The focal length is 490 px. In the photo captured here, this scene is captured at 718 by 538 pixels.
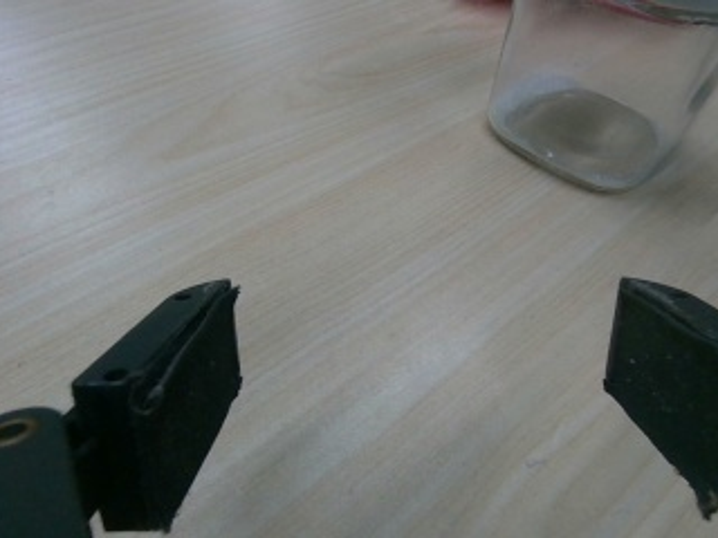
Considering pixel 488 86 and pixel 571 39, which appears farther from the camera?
pixel 488 86

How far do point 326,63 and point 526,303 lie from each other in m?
0.156

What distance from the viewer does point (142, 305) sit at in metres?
0.144

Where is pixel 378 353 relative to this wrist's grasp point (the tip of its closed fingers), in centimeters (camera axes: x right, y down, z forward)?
(-1.1, 1.6, 2.2)

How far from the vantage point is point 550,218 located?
0.168 metres

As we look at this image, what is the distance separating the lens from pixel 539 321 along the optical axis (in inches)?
5.55

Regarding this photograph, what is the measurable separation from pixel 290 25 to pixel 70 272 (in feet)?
0.584

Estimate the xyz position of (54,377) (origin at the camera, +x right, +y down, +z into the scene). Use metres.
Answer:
(-0.078, 0.028, 0.129)

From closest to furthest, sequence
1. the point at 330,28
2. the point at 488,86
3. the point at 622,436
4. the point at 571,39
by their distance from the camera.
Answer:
the point at 622,436 < the point at 571,39 < the point at 488,86 < the point at 330,28

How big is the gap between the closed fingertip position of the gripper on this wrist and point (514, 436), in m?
0.042

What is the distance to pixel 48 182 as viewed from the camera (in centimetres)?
17.9

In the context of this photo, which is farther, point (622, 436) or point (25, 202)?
point (25, 202)

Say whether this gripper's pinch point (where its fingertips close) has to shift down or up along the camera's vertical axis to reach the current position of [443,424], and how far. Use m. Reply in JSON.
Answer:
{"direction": "down", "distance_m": 0.032}

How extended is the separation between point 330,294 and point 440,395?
0.145 feet

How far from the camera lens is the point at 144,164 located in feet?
0.609

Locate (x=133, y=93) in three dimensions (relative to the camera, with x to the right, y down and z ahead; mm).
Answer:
(-98, -77, 218)

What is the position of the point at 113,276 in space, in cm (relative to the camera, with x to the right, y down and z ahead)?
(-7.4, 0.2, 15.1)

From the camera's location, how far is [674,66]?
0.152 metres

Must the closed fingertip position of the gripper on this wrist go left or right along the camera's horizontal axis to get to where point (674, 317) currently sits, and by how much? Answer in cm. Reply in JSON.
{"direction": "right", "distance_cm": 3.4}

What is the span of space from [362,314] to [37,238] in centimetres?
10.8

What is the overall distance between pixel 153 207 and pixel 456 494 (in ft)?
0.433

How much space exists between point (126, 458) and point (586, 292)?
0.133 meters

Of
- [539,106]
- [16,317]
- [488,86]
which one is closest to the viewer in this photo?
[16,317]

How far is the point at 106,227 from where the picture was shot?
164 millimetres

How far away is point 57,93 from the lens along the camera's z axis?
0.216 metres

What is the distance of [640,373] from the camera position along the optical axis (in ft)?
0.270

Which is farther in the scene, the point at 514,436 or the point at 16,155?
the point at 16,155
